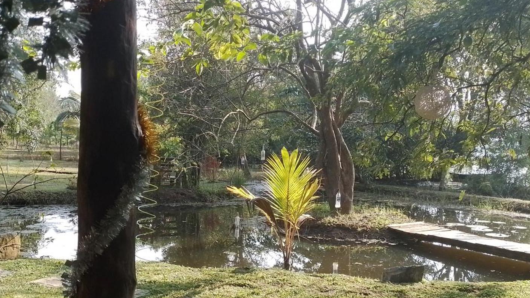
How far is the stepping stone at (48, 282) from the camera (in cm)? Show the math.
Opposite edges: (31, 281), (62, 284)
Actual span ≈ 28.4 cm
Span in pixels = √((62 − 31)² + (284 − 281)²) = 31 px
Focal length ≈ 490 px
Depth = focal length × actual span ÷ span in pixels = 490 × 28.4 ÷ 31 = 448.9 cm
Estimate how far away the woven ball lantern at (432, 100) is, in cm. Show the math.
Opposite edges: (413, 102), (452, 102)
Actual span ≈ 32.1 cm
Span in pixels = 452 − 413 = 39 px
Depth = focal length × actual span ÷ span in pixels = 490 × 32.1 ÷ 39 = 403.3 cm
